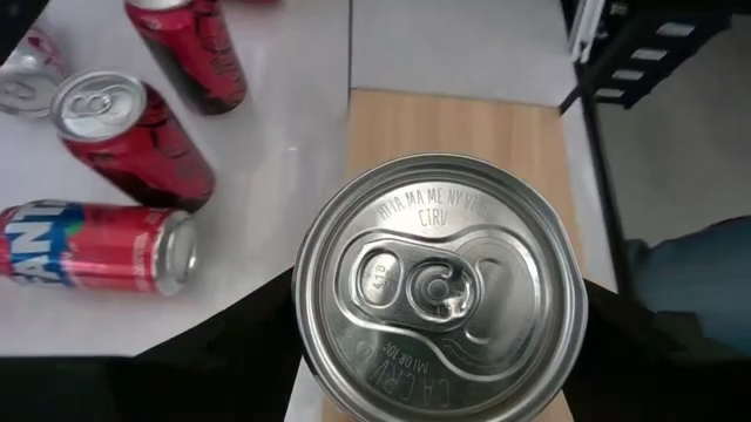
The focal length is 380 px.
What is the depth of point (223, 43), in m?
0.31
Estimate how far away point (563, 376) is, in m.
0.07
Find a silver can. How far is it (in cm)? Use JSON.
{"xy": [32, 70], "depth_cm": 31.5}
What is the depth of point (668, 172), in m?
1.33
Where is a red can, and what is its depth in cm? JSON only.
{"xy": [181, 25], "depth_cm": 27.0}
